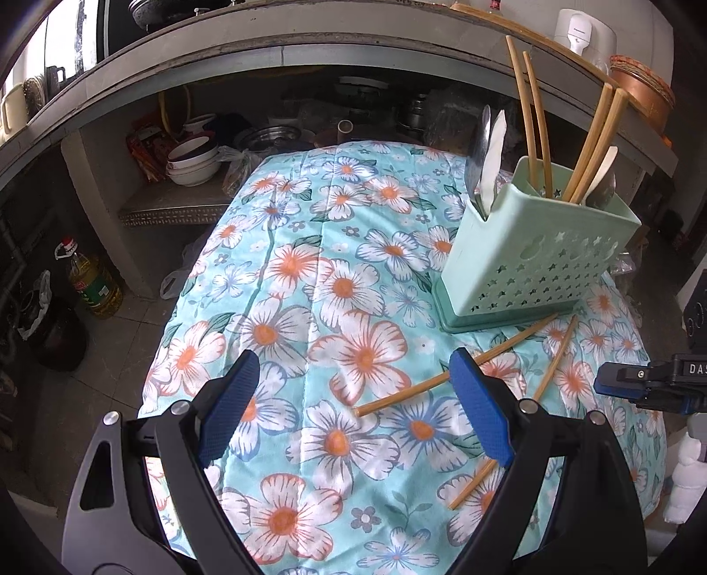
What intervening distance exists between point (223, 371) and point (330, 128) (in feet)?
2.264

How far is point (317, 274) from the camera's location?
0.769 ft

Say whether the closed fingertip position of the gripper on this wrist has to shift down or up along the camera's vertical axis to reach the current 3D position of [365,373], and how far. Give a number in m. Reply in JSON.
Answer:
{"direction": "down", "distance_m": 0.031}

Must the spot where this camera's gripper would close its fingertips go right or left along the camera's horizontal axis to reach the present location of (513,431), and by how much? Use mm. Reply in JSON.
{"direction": "right", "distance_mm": 46}

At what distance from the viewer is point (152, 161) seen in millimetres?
580

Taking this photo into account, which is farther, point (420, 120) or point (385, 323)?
point (420, 120)

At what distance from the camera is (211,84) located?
0.685 meters

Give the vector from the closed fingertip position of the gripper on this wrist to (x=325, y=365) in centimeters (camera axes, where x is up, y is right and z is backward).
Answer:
(-2.5, -2.1, -5.6)

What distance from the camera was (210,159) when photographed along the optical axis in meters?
0.578

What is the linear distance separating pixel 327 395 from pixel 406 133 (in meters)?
0.808

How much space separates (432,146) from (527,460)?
666 millimetres

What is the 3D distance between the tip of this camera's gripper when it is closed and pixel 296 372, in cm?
7.2

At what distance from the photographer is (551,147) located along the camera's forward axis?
0.634 metres

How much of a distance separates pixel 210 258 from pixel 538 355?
34.4 cm

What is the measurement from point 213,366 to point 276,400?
5.5 cm

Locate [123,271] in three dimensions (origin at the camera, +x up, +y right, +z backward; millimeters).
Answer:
(34, -802, -684)

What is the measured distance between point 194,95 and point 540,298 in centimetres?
117.0

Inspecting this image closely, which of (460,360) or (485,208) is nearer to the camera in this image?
(460,360)

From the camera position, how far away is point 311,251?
25.2cm

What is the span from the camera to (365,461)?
14.5 cm

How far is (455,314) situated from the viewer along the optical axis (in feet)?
0.706

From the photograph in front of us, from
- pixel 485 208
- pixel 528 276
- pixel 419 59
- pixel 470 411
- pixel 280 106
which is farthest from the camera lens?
pixel 280 106

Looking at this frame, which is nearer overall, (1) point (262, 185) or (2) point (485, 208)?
(2) point (485, 208)

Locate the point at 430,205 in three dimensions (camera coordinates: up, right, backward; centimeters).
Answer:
(9.6, 9.4, -32.4)

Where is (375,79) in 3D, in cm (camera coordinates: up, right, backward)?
(59.0, 5.9, -63.0)

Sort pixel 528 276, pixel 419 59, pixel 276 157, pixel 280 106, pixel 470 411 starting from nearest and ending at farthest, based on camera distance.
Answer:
pixel 470 411 → pixel 528 276 → pixel 419 59 → pixel 276 157 → pixel 280 106

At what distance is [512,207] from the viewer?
0.427 feet
